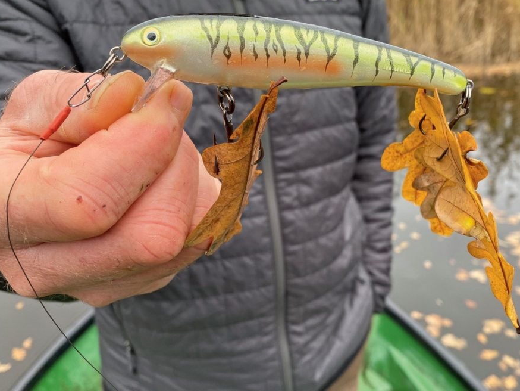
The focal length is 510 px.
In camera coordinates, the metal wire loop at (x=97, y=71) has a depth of 20 cm.
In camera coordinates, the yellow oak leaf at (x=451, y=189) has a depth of 22 cm.
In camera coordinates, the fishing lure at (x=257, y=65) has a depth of 20 cm.
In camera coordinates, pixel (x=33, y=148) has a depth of 20 cm.
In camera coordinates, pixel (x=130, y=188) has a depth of 20 cm.
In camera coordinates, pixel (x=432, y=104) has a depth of 22 cm.
